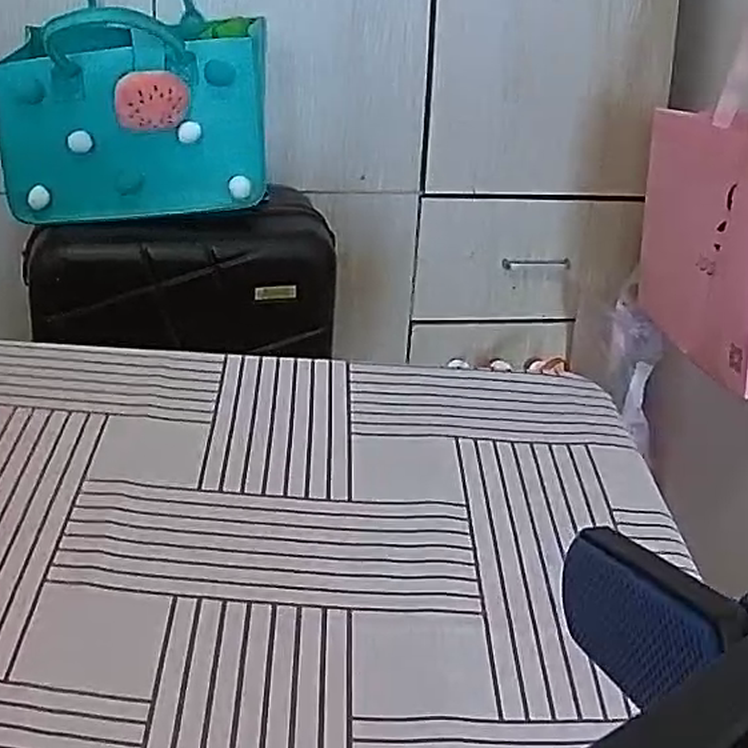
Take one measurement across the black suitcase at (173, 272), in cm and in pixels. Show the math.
True size ≈ 35.3 cm
Edge pixels: (23, 272), (336, 272)
Size in the image = 336 - 23 = 313 px
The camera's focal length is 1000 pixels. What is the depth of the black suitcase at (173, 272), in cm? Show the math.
Depth = focal length · true size / size in the image = 1000 · 35.3 / 313 = 112.8 cm
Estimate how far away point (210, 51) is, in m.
1.05
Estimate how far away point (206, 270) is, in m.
1.10
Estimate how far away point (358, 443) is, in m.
0.50
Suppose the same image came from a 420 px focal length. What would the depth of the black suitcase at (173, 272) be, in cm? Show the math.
Depth = focal length · true size / size in the image = 420 · 35.3 / 313 = 47.4 cm
